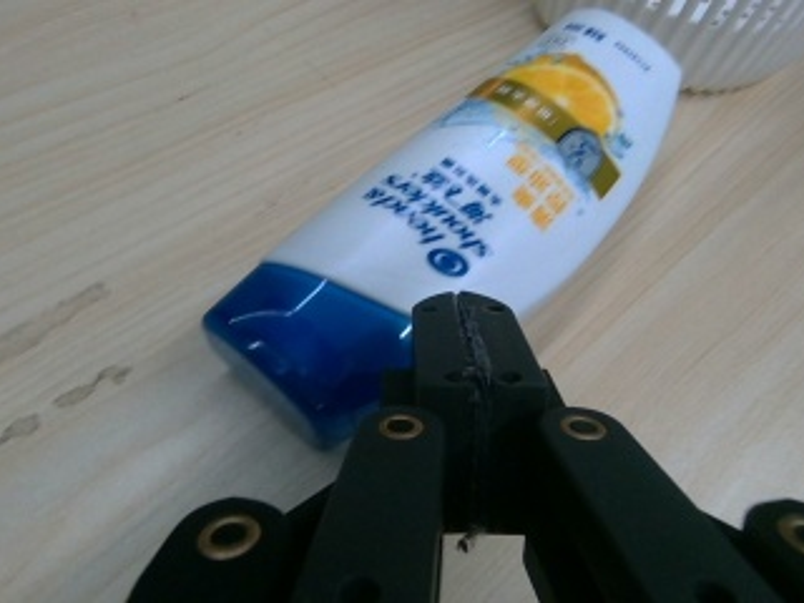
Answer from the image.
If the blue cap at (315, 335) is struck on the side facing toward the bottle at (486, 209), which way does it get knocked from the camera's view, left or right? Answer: Left.
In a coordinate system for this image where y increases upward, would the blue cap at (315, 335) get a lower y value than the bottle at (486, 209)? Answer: Yes.
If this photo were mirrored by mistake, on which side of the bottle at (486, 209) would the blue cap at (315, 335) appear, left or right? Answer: Right.
